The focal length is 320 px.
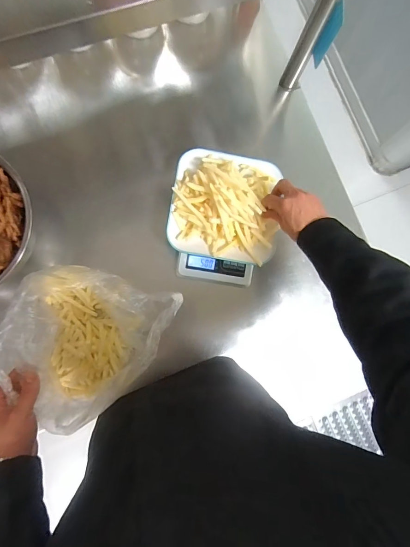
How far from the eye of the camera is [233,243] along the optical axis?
609 millimetres

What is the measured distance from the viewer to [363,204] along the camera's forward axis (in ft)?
5.64

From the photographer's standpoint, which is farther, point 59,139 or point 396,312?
point 59,139

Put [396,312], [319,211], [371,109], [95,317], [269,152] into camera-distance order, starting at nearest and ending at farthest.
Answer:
[396,312]
[319,211]
[95,317]
[269,152]
[371,109]

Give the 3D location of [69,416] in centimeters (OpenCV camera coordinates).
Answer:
(-22.4, 23.7, 53.3)

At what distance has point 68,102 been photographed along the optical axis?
0.66 metres

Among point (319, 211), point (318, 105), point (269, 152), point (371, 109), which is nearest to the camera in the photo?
point (319, 211)

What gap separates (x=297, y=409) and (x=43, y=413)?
1.21 m

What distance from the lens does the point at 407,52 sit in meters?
1.18

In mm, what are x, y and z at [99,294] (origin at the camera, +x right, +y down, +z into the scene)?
(-191, 38, 589)

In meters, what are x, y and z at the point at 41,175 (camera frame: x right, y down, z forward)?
(-0.330, -0.198, 0.655)

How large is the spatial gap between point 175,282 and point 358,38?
1.27m

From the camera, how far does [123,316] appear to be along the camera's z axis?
1.937ft

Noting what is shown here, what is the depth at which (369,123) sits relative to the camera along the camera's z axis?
4.744 ft

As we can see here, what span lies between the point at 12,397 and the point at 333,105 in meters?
1.68

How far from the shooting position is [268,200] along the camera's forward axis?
22.95 inches

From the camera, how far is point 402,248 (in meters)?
1.71

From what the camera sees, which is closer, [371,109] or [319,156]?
[319,156]

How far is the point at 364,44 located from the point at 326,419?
1.53m

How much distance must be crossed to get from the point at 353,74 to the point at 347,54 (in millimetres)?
80

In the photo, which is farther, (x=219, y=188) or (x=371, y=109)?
(x=371, y=109)

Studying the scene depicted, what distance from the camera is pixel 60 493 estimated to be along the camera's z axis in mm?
536

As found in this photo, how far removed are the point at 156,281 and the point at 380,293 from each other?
47.6 cm
